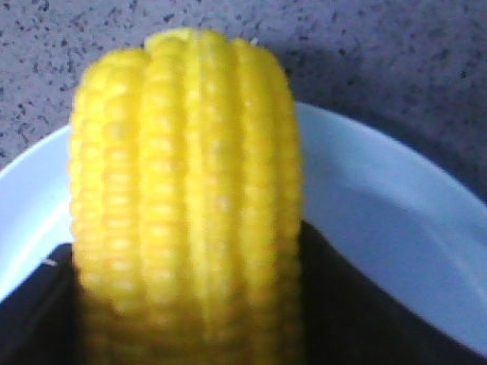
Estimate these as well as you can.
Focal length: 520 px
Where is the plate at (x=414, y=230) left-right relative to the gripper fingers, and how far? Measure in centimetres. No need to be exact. right by 6 centimetres
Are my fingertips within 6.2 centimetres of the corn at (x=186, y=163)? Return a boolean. true
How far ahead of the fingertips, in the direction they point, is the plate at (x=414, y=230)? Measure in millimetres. roughly 18 millimetres
